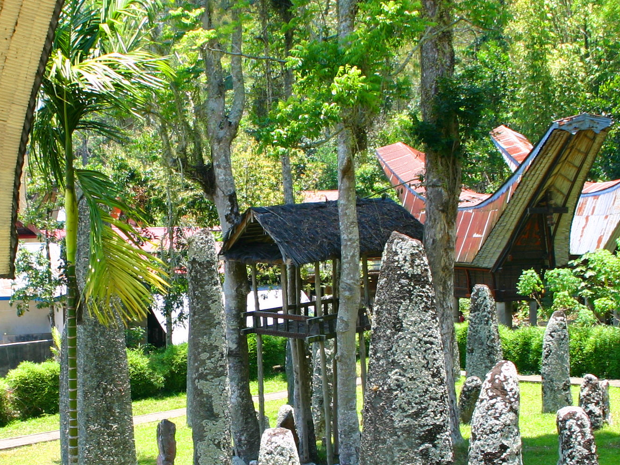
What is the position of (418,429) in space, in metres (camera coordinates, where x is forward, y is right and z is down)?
(13.21, 1.45, 2.65)

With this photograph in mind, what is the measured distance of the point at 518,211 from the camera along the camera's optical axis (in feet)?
98.8

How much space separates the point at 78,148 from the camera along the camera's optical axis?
5086 centimetres

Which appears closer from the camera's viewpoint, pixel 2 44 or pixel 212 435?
pixel 2 44

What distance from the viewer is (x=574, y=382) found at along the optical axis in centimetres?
2613

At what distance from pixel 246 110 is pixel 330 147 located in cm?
1175

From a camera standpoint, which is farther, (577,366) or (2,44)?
(577,366)

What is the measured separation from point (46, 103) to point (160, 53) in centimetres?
1221

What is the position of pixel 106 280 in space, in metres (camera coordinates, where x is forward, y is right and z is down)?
(11.75, -2.49, 0.58)

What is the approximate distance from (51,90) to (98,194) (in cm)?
152

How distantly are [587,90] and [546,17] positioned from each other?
3.24 meters

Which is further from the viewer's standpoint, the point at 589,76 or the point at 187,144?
the point at 589,76

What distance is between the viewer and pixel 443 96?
1939 cm

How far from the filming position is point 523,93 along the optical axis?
3907cm

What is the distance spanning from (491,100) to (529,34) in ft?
30.6

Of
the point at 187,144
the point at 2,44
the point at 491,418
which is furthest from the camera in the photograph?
the point at 187,144

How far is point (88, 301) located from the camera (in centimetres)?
1227

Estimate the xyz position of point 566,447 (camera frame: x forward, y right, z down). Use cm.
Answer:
(1294, 331, 279)

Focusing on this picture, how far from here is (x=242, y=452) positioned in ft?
62.2

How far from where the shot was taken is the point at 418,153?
36.1m

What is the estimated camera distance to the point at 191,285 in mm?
14126

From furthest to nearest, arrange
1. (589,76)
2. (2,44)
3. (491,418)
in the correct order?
(589,76)
(491,418)
(2,44)

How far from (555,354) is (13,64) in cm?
1744
